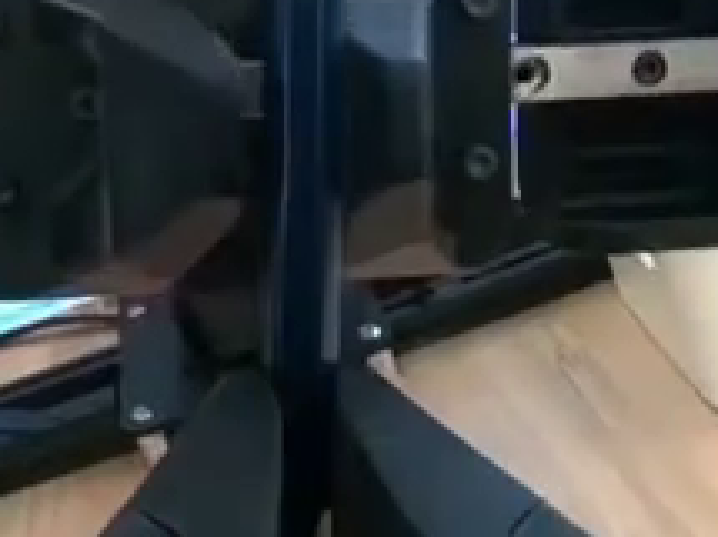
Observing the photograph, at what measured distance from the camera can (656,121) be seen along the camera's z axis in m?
0.168

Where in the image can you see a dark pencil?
(295, 28)

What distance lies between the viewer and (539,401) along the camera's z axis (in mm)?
438

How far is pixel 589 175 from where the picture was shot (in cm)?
16.8

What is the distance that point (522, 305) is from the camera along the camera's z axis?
1.638 ft

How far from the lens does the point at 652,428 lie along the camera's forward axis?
1.332 feet

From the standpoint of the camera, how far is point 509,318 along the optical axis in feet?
1.633

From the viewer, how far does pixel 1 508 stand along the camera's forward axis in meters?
0.471

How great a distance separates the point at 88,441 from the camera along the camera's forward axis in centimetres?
48.2
